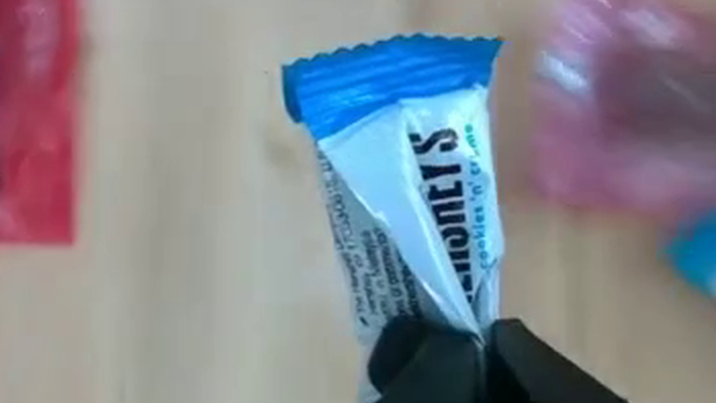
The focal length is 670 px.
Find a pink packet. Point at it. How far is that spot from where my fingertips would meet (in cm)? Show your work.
Where the fingertips would meet: at (495, 357), depth: about 10.9 cm
Pink packet: at (657, 144), depth: about 16.0 cm
Ahead = object depth - fingertip depth = 16.0 - 10.9 = 5.1 cm
Right of the fingertips: about 4.4 cm
Down from the fingertips: about -4.2 cm
Straight-line distance = sqrt(ahead^2 + right^2 + down^2) = sqrt(5.1^2 + 4.4^2 + (-4.2)^2) = 7.9 cm
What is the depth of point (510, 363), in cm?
9.0
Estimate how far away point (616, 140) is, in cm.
16.1
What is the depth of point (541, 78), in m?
0.164
